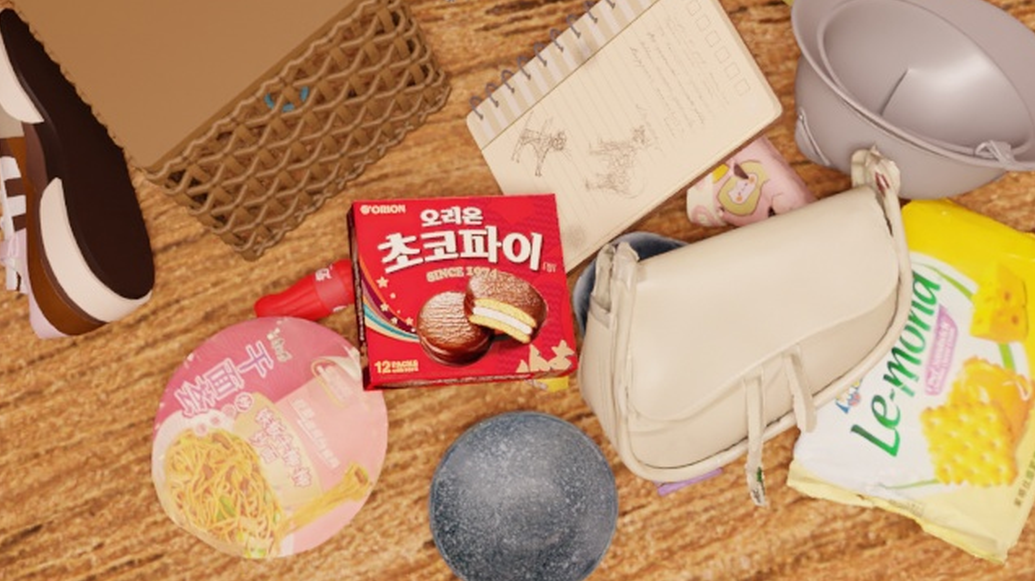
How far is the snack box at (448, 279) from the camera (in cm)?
109.1
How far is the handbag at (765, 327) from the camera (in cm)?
98.2
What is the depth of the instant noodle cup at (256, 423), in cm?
112.1
